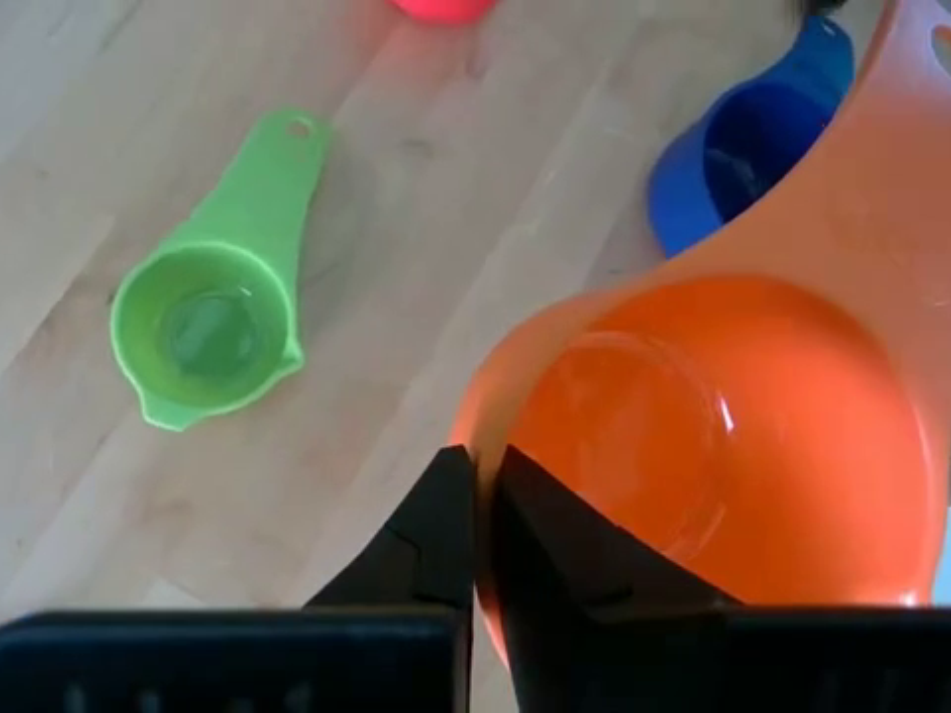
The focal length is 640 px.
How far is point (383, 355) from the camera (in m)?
0.29
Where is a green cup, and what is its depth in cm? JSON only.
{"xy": [207, 347], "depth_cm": 27.0}
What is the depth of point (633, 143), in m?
0.32
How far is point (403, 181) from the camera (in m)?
0.30
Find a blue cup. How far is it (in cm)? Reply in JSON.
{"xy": [736, 151], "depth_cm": 31.2}
